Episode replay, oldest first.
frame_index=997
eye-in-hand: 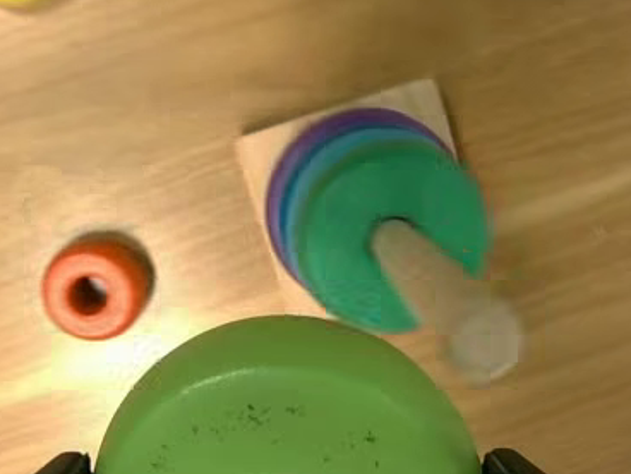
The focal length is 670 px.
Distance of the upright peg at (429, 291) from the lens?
Estimated at 136mm.
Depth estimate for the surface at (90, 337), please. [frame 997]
The depth is 281mm.
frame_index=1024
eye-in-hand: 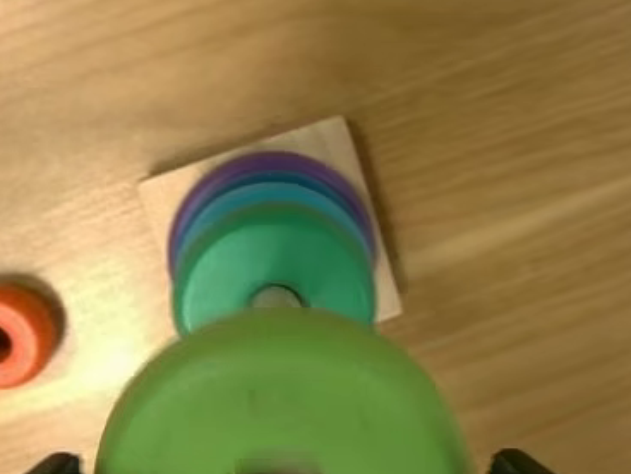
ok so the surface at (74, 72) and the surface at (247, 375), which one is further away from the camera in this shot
The surface at (74, 72) is further.
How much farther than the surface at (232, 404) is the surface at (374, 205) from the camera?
It's 193mm farther away.
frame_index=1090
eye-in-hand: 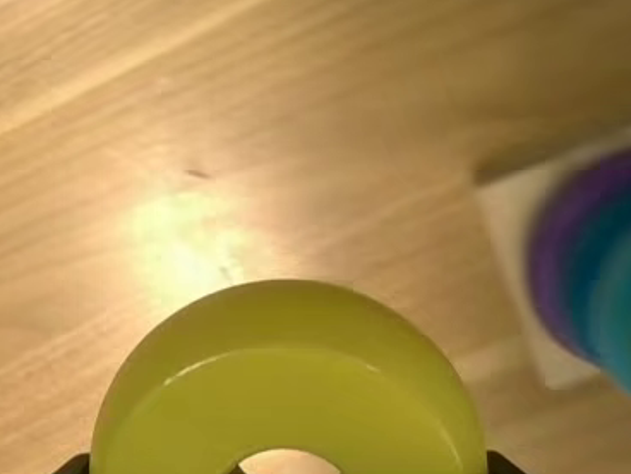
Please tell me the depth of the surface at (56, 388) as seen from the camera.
278mm.
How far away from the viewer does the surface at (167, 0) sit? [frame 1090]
I'd say 231mm.
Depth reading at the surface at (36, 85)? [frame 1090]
Roughly 239mm.
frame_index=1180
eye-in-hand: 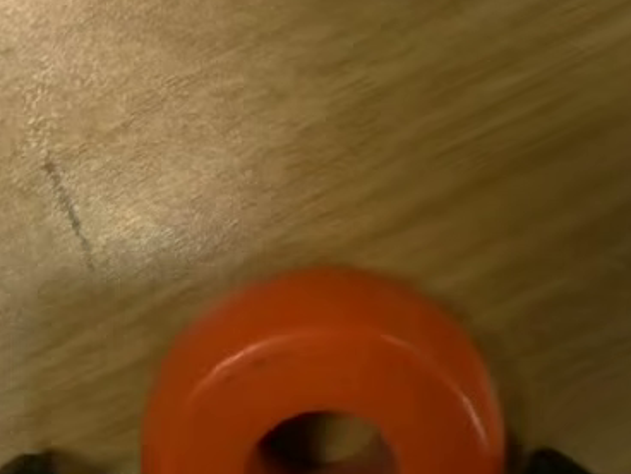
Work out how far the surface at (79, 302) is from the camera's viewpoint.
It's 89mm away.
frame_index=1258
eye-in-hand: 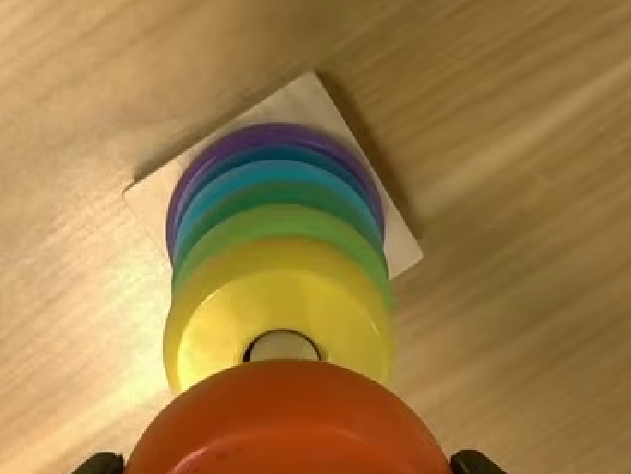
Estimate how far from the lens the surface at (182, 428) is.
81mm or so.
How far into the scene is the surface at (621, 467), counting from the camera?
Somewhere near 321mm.
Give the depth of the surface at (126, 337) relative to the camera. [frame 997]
Somewhere near 302mm.
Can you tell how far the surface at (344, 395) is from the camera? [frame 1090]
67mm from the camera.
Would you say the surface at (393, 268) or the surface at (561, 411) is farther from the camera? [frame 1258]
The surface at (561, 411) is more distant.
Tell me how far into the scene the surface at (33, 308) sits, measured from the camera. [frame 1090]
Somewhere near 267mm.
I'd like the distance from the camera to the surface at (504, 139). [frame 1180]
Maybe 89mm.
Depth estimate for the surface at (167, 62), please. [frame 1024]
It's roughly 265mm from the lens.
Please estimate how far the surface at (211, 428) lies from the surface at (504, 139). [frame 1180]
Around 52mm.
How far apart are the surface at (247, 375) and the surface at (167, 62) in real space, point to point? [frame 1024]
Estimated: 201mm.
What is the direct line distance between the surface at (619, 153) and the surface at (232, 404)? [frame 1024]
About 247mm, straight-line.
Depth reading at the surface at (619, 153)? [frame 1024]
About 288mm from the camera.
